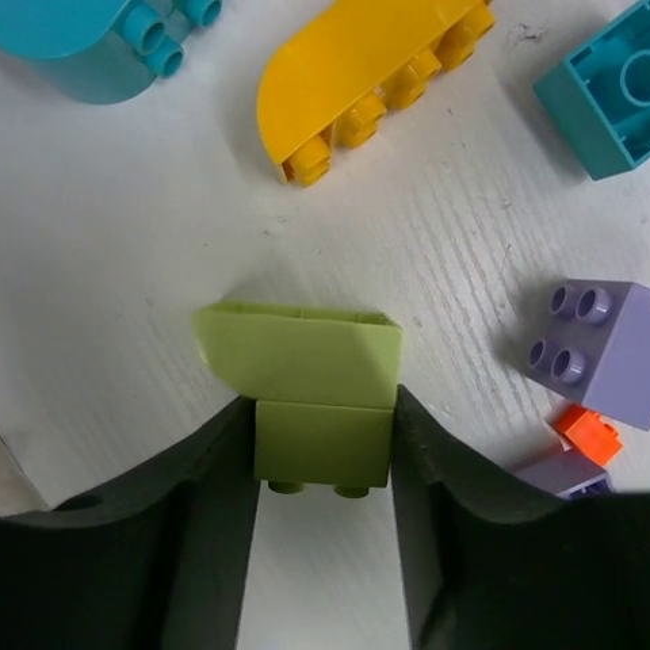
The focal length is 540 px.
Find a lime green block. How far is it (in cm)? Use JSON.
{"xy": [278, 352], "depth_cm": 12.1}
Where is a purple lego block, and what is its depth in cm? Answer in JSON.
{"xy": [611, 348], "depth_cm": 12.4}
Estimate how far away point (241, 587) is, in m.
0.11
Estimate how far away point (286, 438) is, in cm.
12.4
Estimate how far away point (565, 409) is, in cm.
15.8
